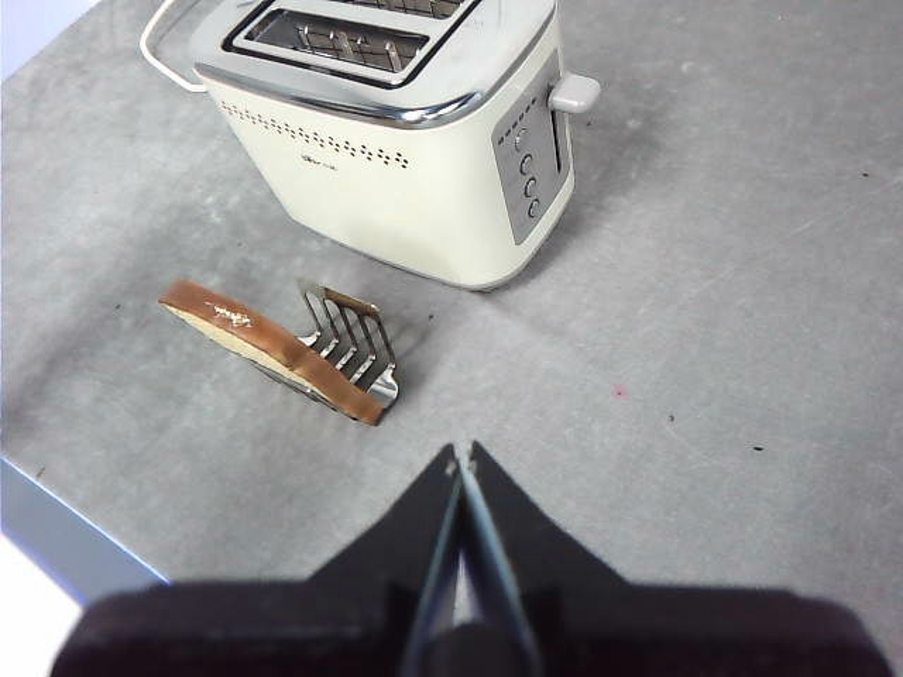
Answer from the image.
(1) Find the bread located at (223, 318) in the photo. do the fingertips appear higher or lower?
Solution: lower
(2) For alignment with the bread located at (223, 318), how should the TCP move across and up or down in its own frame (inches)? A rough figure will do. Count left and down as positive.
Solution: 5, 2
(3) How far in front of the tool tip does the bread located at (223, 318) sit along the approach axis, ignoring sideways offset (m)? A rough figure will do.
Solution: 0.23
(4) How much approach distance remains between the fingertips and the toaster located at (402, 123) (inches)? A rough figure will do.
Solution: 11
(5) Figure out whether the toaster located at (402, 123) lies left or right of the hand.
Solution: left
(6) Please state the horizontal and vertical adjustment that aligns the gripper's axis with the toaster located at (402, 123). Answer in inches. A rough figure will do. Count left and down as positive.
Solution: 1, -2
